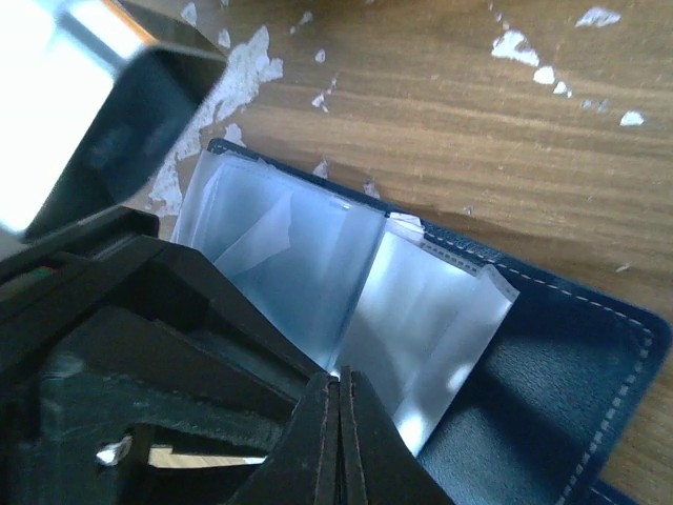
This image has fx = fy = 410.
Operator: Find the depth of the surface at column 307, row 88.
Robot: 15.1 centimetres
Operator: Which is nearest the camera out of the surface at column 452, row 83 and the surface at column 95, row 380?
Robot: the surface at column 95, row 380
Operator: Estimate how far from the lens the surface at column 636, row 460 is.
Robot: 9.2 centimetres
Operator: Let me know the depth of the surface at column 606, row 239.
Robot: 9.6 centimetres
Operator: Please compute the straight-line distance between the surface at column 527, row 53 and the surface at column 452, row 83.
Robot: 2.1 centimetres
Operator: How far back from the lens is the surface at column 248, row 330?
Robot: 11.2 centimetres
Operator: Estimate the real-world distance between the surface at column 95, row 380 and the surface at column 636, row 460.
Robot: 11.7 centimetres
